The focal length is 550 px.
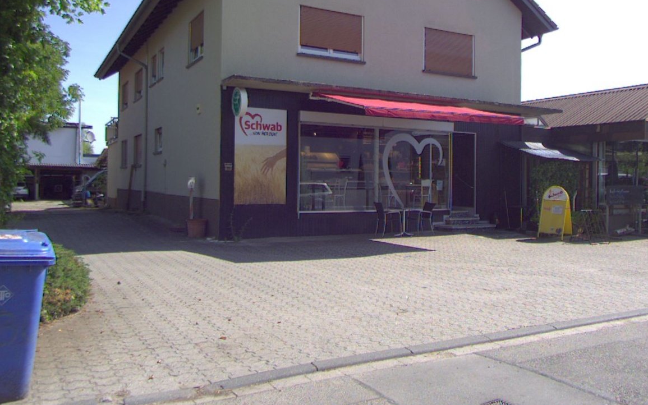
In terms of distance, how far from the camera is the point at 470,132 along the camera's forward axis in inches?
660

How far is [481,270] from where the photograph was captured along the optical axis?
9.62 meters

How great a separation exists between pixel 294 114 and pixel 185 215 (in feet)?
11.9

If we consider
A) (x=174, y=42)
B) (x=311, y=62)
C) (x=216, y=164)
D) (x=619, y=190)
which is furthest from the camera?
(x=174, y=42)

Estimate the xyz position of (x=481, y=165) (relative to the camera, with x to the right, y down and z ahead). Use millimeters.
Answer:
(4836, -1116, 17051)

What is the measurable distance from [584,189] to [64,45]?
31.3 m

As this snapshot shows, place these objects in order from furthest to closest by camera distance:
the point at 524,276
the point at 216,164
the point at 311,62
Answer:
1. the point at 311,62
2. the point at 216,164
3. the point at 524,276

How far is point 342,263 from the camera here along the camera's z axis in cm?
974

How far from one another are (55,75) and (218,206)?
21.2 m

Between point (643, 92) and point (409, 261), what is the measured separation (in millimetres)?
12206

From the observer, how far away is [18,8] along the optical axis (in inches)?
253

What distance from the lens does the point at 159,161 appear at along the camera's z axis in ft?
61.0

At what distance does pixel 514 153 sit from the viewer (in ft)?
58.0

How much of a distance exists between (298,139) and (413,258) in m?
7.28

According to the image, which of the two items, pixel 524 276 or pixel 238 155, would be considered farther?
pixel 238 155

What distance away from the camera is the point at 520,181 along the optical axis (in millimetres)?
17833

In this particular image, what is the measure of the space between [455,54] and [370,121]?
149 inches

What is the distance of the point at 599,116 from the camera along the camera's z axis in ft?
56.7

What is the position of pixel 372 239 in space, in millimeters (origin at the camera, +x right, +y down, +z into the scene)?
(1133, 822, 13012)

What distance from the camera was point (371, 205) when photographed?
49.6 feet

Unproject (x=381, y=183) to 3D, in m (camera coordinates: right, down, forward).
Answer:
(1.87, -0.62, 18.16)

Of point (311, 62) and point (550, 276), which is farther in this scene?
point (311, 62)

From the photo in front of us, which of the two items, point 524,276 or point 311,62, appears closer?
point 524,276
